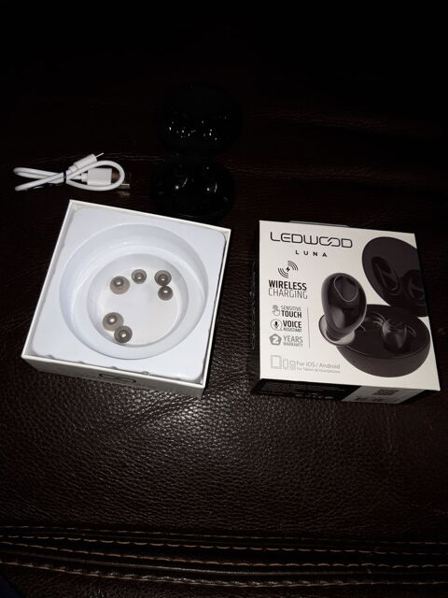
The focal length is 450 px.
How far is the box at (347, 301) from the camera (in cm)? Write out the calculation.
Edges: (255, 314), (429, 315)
Actual size ≈ 12.0 cm
Apparent size = √((429 - 255)² + (315 - 314)²) = 174 px
Depth = focal length × actual size / apparent size = 450 × 12.0 / 174 = 31.0 cm
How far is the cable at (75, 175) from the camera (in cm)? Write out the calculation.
Edges: (13, 173), (125, 173)
Actual size ≈ 8.7 cm
Apparent size = 125 - 13 = 112 px
Depth = focal length × actual size / apparent size = 450 × 8.7 / 112 = 35.0 cm
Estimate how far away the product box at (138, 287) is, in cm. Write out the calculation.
Edges: (42, 284), (217, 316)
Actual size ≈ 12.0 cm
Apparent size = √((217 - 42)² + (316 - 284)²) = 178 px
Depth = focal length × actual size / apparent size = 450 × 12.0 / 178 = 30.3 cm
